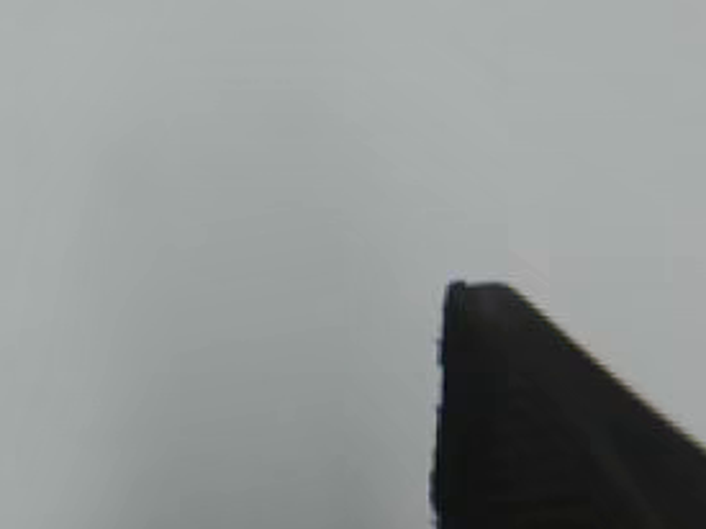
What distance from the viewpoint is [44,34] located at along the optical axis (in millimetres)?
427

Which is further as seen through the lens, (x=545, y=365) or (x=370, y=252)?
(x=370, y=252)

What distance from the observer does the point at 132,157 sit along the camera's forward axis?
0.41 m

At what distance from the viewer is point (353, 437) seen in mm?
370

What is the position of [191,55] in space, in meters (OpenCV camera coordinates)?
(-0.056, -0.072, 0.431)

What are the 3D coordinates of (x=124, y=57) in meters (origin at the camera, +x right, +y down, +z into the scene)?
(-0.078, -0.071, 0.426)

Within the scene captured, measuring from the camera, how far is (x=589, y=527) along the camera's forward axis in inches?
3.51

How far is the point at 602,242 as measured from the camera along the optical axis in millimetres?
415

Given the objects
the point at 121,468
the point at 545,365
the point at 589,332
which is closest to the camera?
the point at 545,365

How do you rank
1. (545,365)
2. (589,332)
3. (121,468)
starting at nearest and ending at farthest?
(545,365) → (121,468) → (589,332)

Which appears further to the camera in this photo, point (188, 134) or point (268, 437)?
point (188, 134)

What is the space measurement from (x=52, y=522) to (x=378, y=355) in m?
0.11

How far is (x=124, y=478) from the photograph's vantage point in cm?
35.3

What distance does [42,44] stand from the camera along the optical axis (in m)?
0.42

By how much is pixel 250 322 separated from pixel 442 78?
0.12 meters

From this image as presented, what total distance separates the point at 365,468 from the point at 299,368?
34mm

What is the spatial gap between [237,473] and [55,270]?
3.29 inches

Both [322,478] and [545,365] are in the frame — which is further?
[322,478]

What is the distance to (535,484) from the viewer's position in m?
0.10

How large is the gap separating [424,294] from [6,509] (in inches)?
5.50

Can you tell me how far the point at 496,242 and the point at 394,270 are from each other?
0.115 ft

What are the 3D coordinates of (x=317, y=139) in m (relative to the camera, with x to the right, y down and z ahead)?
(-0.012, -0.041, 0.420)

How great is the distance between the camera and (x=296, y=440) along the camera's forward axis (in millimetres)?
366
